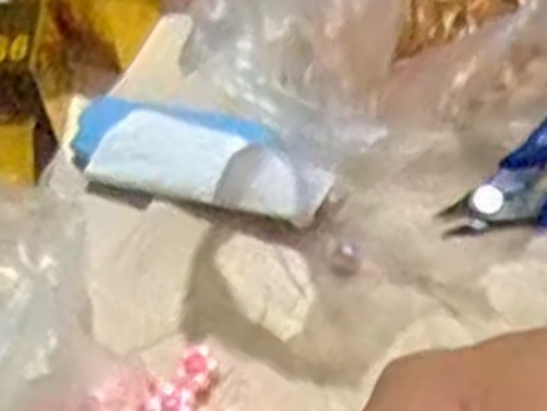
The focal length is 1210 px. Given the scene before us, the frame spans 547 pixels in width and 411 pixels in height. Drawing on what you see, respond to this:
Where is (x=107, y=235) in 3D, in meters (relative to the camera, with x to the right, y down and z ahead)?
(-0.058, 0.011, 0.437)

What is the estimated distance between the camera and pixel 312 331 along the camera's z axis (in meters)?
0.404

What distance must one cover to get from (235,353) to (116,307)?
0.045 m

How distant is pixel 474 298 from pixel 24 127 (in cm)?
17.3

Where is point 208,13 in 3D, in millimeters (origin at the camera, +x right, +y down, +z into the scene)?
(-20, -58, 371)

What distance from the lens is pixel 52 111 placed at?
0.475 metres

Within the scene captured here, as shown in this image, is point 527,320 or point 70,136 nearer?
point 527,320

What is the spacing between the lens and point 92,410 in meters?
0.393

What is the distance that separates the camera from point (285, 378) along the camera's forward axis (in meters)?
0.394

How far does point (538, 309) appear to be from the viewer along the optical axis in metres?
0.399

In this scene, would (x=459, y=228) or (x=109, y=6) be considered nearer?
(x=459, y=228)

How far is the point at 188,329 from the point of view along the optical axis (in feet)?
1.344

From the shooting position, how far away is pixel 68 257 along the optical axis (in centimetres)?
38.9

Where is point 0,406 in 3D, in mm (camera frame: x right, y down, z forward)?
(-85, 63, 396)

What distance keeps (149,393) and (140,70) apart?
140mm

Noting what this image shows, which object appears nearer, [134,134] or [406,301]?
[406,301]

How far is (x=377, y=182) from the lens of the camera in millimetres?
429

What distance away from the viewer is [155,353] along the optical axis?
0.405 metres

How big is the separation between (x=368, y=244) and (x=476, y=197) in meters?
0.042

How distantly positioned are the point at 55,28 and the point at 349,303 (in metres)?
0.162

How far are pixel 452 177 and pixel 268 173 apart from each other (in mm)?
65
